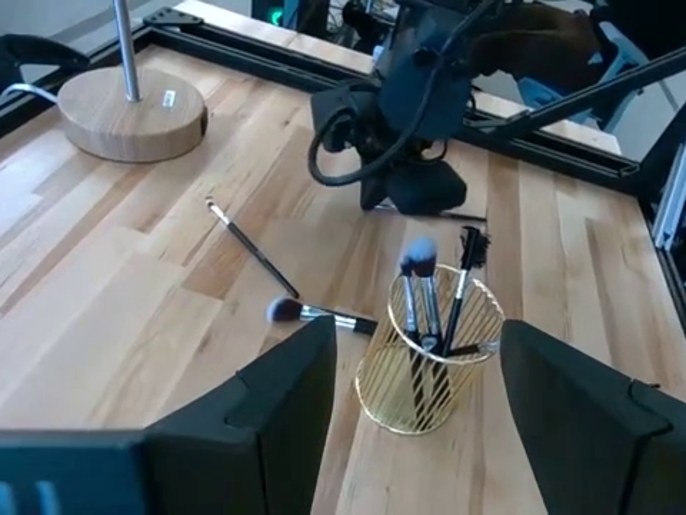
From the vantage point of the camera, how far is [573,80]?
171.2 centimetres

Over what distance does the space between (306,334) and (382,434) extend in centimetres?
26.9

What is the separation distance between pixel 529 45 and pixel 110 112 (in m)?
1.64

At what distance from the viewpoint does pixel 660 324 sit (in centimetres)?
46.0

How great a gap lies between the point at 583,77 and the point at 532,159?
136.0 cm

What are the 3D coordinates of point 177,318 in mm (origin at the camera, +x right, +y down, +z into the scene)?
(-128, 48, 375)

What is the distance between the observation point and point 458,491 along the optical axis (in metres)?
0.31

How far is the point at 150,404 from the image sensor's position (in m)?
0.33

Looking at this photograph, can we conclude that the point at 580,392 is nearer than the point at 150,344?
Yes

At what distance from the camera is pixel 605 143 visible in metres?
0.72

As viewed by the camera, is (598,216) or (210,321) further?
(598,216)

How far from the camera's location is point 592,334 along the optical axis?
43.5cm

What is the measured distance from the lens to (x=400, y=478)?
315 mm

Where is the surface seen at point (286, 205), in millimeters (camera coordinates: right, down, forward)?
(-57, -54, 489)

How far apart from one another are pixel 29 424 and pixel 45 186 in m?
0.23

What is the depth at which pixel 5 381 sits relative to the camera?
323 millimetres

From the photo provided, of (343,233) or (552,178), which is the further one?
(552,178)
